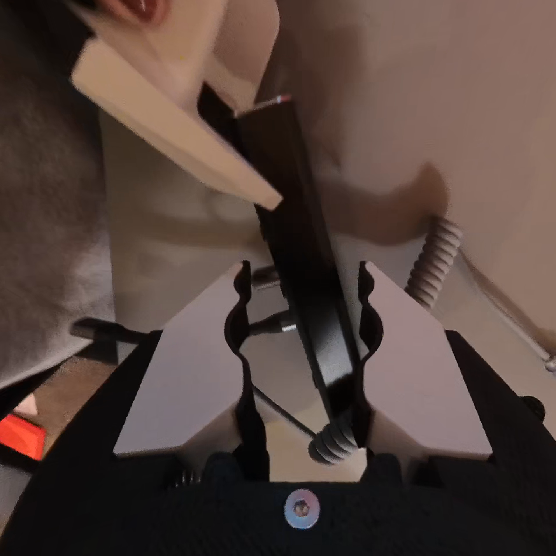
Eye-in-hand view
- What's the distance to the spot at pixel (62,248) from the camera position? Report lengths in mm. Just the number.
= 265
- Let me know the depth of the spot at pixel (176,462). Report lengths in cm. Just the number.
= 6.2
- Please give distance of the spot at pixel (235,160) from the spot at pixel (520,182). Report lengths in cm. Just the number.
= 15.0
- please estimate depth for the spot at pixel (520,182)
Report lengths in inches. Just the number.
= 6.1
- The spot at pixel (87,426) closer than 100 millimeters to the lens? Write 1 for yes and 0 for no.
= 1
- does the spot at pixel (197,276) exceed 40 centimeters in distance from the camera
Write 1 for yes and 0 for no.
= 0
